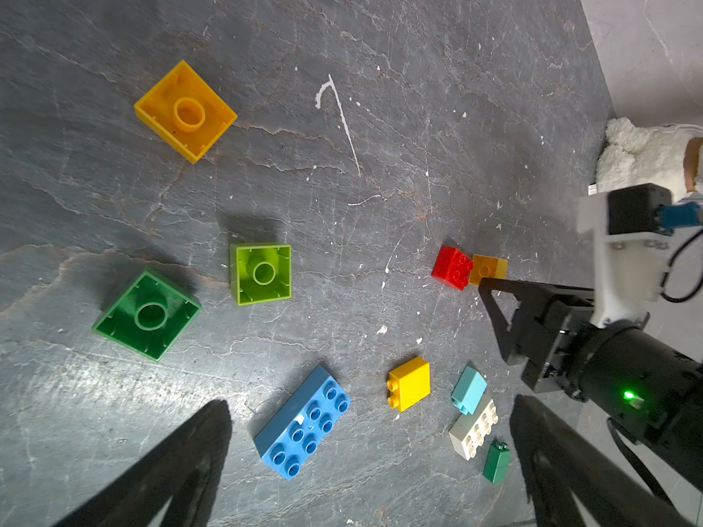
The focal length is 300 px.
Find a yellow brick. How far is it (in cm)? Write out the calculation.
Pixel: (409, 385)
Opposite edges: (390, 395), (429, 372)
Apparent size = sqrt((429 - 390)**2 + (395 - 372)**2) = 45 px
Real size ~ 4.2 cm
Distance from the camera = focal length * real size / apparent size = 300 * 4.2 / 45 = 28.0 cm
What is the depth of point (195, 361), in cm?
17.8
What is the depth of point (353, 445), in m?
0.258
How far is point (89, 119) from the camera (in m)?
0.140
